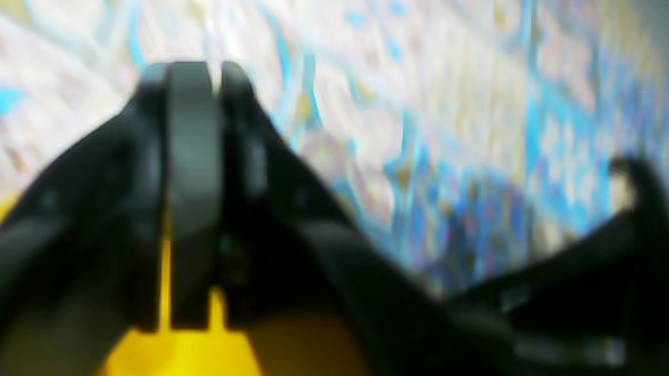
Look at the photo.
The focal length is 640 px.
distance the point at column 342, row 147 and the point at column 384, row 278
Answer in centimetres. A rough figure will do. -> 25 centimetres
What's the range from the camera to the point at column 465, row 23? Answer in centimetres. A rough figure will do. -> 42 centimetres
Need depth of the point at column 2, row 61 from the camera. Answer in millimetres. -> 216 millimetres
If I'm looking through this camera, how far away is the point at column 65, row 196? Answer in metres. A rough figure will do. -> 0.08 metres
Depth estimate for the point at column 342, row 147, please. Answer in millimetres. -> 321 millimetres
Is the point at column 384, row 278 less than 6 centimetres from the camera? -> No
